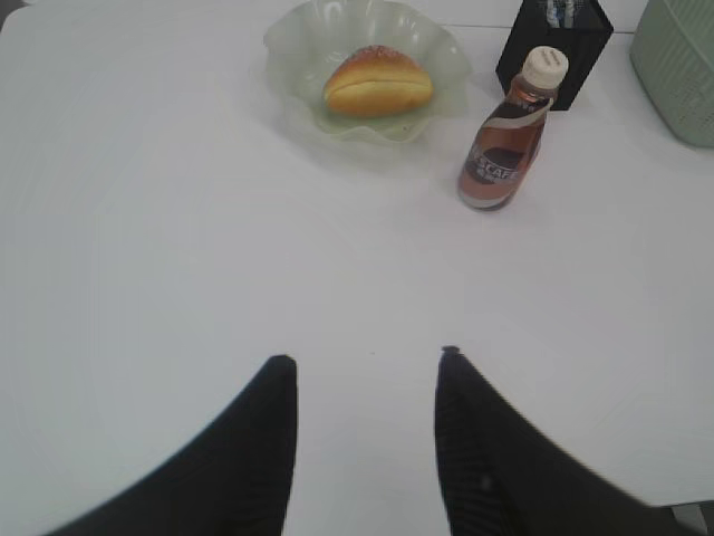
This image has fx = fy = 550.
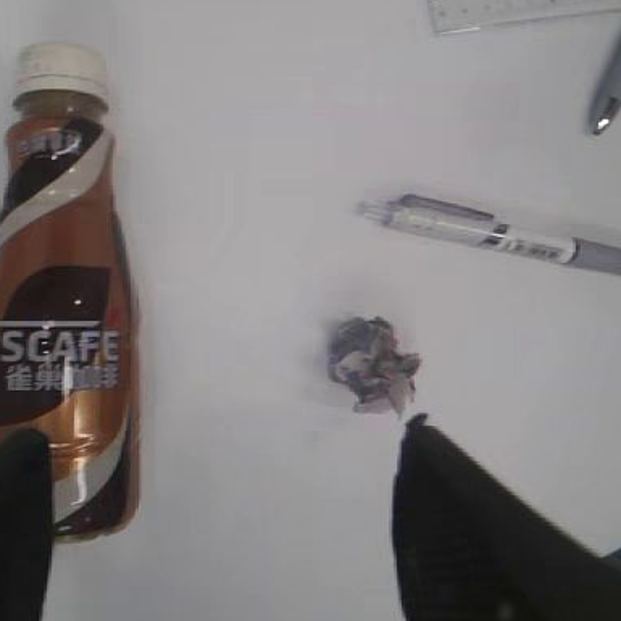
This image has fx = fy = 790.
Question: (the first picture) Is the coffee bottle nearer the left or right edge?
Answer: Right

